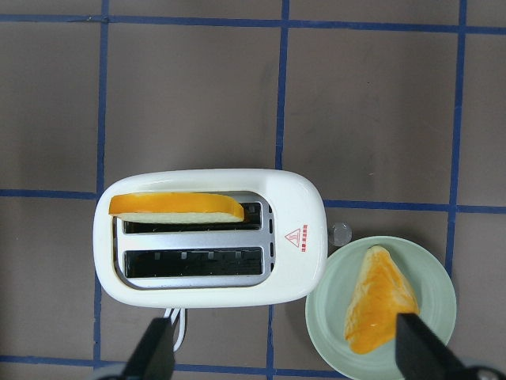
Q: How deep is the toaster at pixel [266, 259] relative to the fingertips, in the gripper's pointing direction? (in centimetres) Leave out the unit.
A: 18.5
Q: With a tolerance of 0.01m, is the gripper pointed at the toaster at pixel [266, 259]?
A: no
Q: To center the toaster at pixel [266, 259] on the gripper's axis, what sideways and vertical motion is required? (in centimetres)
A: 0.2 to the left; 2.4 down
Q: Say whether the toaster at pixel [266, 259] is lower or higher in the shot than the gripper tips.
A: higher
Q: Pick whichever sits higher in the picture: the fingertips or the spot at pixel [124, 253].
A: the spot at pixel [124, 253]
